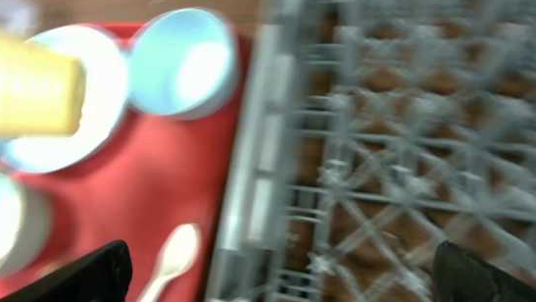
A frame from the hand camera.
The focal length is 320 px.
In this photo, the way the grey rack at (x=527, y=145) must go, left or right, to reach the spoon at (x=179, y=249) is left.
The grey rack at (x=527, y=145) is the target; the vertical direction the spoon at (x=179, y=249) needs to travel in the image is up.
